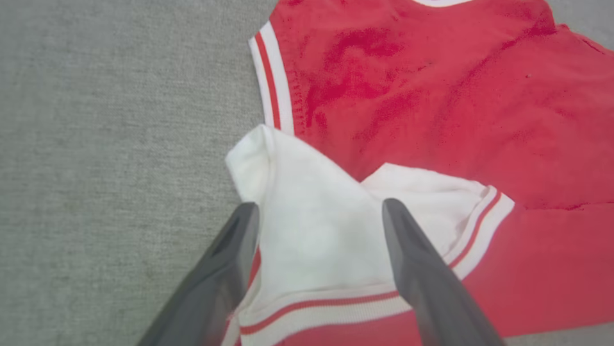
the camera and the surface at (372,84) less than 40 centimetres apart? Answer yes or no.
Yes
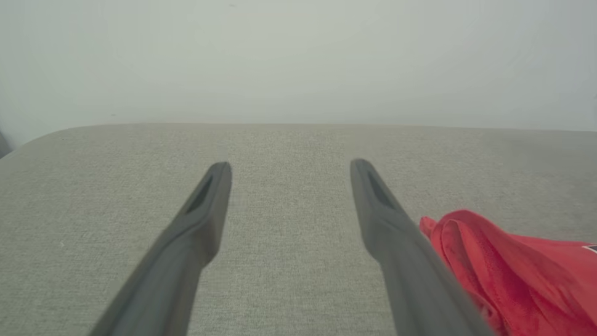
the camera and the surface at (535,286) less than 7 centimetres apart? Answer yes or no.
No
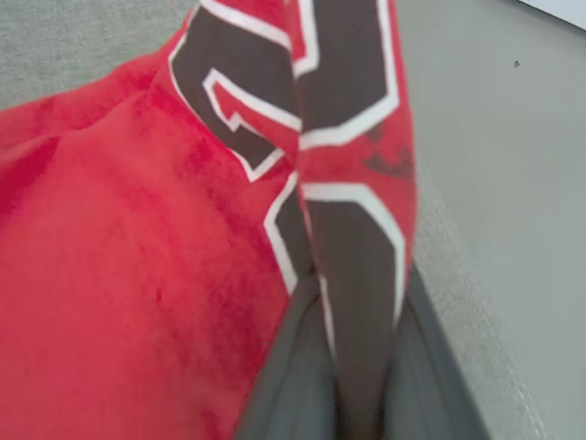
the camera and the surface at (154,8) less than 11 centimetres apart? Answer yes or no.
No
